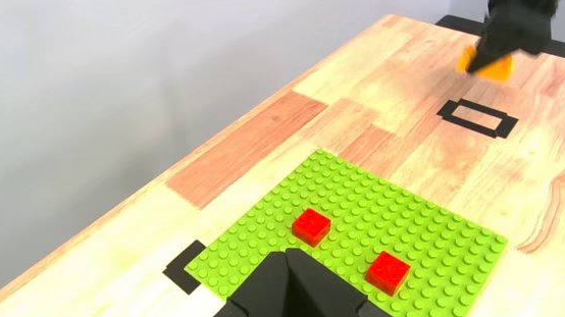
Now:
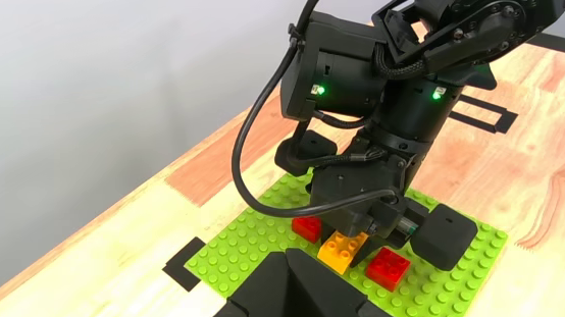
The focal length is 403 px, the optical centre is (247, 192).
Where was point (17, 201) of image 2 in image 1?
[18, 203]
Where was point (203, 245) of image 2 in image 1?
[203, 248]
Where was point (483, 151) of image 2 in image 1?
[484, 156]
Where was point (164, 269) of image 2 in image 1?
[164, 272]
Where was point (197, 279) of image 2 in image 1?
[197, 282]
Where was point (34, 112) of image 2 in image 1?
[35, 114]
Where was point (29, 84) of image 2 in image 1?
[30, 86]
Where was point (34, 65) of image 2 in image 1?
[36, 68]
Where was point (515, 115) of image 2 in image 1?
[515, 120]
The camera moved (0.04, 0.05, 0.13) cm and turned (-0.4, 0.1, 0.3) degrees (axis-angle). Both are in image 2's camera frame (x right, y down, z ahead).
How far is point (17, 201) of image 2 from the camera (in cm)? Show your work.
Same point in image 1: (18, 203)
Lens distortion: small
With the camera's turn undone = (18, 203) rotated by (0.4, -0.1, -0.3) degrees = (17, 201)
Disparity in x = 17 - 17 = 0 px, too small to triangulate
Estimated depth ≈ 99.7 cm
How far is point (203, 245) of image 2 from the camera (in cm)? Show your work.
Same point in image 1: (203, 248)
Lens distortion: small
With the camera's turn undone = (203, 248) rotated by (0.4, -0.1, -0.3) degrees = (203, 245)
Disparity in x = 203 - 203 = 0 px, too small to triangulate
Estimated depth ≈ 46.6 cm
